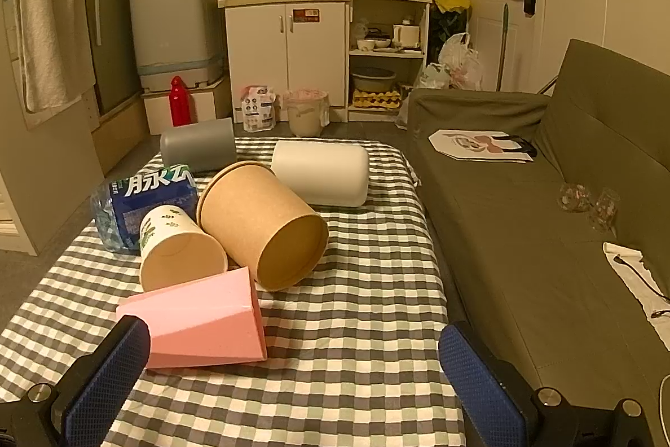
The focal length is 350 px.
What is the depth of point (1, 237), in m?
1.072
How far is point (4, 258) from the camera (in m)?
1.065
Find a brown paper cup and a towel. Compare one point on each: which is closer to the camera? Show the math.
Brown paper cup: pixel (269, 231), depth ≈ 25.1 cm
Towel: pixel (56, 12), depth ≈ 97.3 cm
Comparison: 25.1 < 97.3
Closer to the camera: brown paper cup
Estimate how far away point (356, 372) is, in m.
0.220
